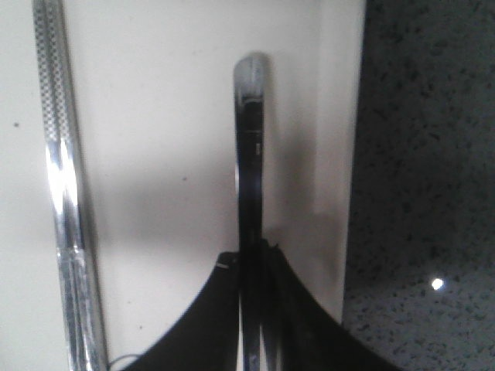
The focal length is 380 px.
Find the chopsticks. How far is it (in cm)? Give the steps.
Position in the image: (63, 192)
Opposite edges: (50, 187), (86, 183)
Size in the image = √((86 − 50)² + (187 − 183)²) = 36 px
True size ≈ 1.1 cm
Distance = focal length × true size ÷ size in the image = 380 × 1.1 ÷ 36 = 11.6 cm
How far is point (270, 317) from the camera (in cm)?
8.5
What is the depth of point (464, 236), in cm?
13.1
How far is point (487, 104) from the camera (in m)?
0.119
